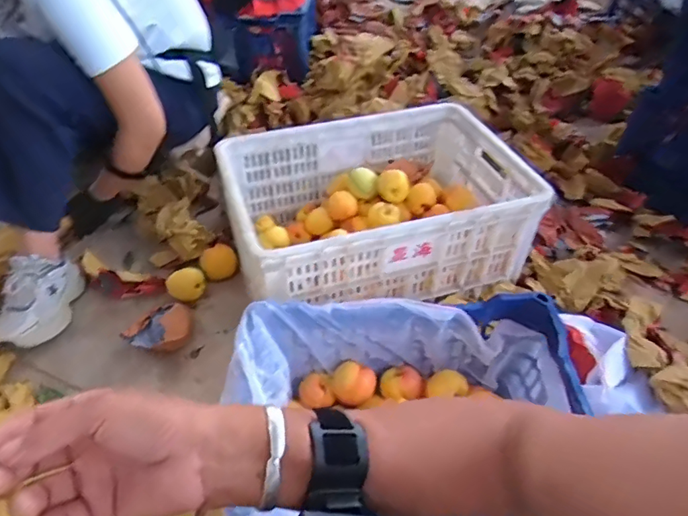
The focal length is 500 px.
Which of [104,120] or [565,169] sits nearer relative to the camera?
[104,120]

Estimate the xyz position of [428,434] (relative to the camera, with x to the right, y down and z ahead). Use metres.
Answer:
(0.055, 0.115, 0.327)

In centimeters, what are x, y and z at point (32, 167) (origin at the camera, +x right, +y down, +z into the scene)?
(-54.6, -15.8, 88.1)

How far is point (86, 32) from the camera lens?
2.745ft

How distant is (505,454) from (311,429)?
12.6cm

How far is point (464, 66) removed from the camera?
1665mm

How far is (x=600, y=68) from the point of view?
5.013 ft

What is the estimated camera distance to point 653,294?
103.1cm

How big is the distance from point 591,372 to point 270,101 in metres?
1.00

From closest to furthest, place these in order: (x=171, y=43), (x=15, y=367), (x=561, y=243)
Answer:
(x=15, y=367), (x=171, y=43), (x=561, y=243)

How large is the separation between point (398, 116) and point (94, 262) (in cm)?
70.7

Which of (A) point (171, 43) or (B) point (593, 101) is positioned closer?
(A) point (171, 43)

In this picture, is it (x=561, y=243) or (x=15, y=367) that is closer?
(x=15, y=367)

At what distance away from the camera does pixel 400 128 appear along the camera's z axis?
1.09m

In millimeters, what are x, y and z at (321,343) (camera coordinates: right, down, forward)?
(-35, 129, 762)

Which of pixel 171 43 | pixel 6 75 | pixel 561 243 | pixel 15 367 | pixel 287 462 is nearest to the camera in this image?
pixel 287 462

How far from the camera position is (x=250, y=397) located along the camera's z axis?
0.63 m

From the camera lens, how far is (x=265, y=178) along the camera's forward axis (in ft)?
3.45

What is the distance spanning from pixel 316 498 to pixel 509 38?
1850 millimetres

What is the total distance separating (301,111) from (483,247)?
2.550ft

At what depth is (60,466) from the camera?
0.30 m

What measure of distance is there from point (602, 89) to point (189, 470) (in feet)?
5.05

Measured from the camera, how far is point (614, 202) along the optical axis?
1.18m
